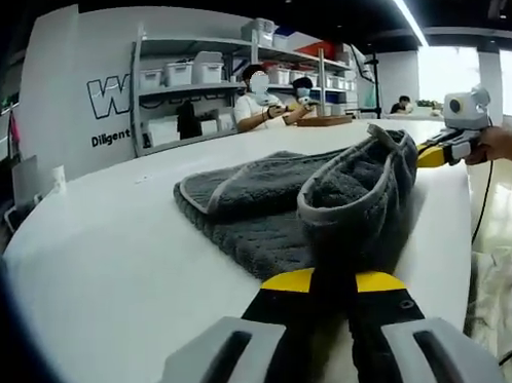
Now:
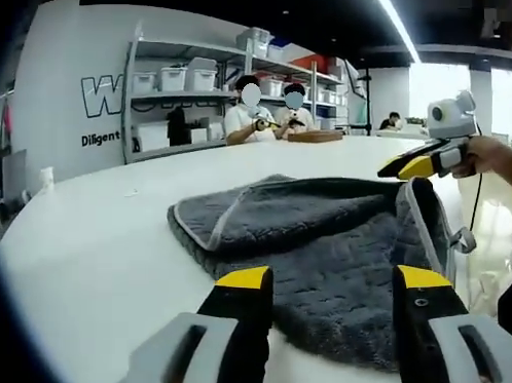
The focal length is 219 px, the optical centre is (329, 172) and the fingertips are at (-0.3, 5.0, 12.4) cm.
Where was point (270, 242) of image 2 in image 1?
[268, 202]
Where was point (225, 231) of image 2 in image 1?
[224, 194]
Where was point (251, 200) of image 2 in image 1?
[255, 171]
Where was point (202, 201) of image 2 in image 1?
[207, 177]
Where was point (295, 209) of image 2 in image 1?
[296, 174]
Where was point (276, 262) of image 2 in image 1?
[272, 222]
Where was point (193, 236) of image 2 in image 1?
[195, 205]
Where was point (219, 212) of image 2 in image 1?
[222, 180]
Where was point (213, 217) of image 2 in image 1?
[216, 188]
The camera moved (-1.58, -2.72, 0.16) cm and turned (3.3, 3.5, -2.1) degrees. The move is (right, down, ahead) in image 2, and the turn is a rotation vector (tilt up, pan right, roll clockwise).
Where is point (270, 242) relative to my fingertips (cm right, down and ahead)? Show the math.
Same point in image 1: (268, 202)
Lens distortion: too large to triangulate
Estimated depth ≈ 19.2 cm
Right of the camera ≈ -5.5 cm
Down from the camera ≈ 6.6 cm
Offset = (right, down, depth) − fingertips = (-5.5, 6.6, 19.2) − (-0.3, 5.0, 12.4) = (-5.2, 1.6, 6.8) cm
If I closed now, would that point be between the fingertips? no
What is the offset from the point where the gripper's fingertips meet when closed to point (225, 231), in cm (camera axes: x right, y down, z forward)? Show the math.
Same point in image 1: (224, 194)
Lens distortion: too large to triangulate
Estimated depth ≈ 18.2 cm
Right of the camera ≈ -9.7 cm
Down from the camera ≈ 5.5 cm
Offset = (right, down, depth) − fingertips = (-9.7, 5.5, 18.2) − (-0.3, 5.0, 12.4) = (-9.4, 0.5, 5.8) cm
If I closed now, would that point be between the fingertips? no
